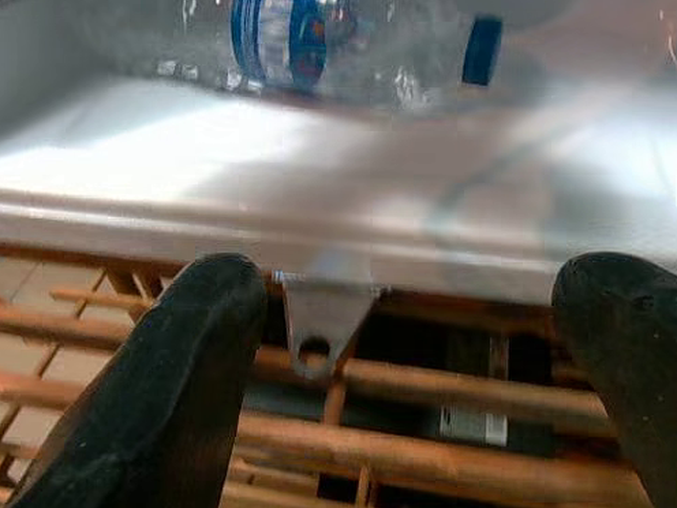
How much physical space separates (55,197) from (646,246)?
231mm

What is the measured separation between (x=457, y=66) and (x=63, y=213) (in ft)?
0.59

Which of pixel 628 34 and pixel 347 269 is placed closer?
pixel 347 269

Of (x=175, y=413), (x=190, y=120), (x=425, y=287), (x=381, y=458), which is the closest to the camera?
(x=175, y=413)

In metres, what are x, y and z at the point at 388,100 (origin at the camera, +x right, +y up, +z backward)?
(0.023, 0.070, -0.248)

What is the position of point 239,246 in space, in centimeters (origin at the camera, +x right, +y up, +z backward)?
(-3.9, 0.3, -22.4)

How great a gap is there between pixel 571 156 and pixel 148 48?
216 millimetres

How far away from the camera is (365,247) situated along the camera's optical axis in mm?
212

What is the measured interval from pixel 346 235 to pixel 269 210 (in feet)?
0.10

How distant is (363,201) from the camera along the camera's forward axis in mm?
216

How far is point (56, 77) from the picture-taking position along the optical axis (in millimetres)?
281

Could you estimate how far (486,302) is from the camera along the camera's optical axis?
0.22m

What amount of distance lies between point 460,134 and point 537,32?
11.0cm

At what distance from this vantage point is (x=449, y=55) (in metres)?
0.24

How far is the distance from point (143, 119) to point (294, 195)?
93 mm

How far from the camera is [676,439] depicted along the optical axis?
0.222 feet

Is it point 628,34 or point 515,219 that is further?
point 628,34

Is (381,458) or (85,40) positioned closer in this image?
(381,458)

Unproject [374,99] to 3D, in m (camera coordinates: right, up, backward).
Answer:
(0.017, 0.071, -0.248)

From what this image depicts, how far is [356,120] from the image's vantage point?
248mm

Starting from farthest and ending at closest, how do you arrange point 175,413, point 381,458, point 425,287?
point 425,287
point 381,458
point 175,413

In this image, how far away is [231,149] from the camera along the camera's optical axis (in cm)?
24.1

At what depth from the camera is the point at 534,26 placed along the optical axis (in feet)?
1.00
